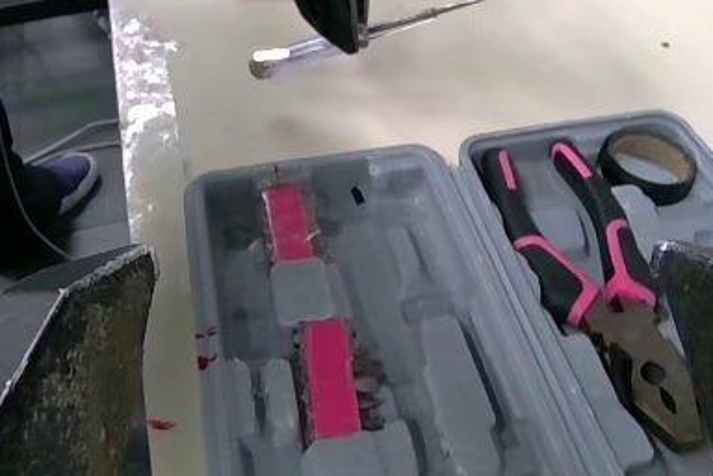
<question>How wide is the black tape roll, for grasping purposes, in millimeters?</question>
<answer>42 millimetres.</answer>
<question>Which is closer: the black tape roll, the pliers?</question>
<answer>The pliers.</answer>
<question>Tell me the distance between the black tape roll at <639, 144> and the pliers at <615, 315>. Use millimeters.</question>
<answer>102 millimetres.</answer>
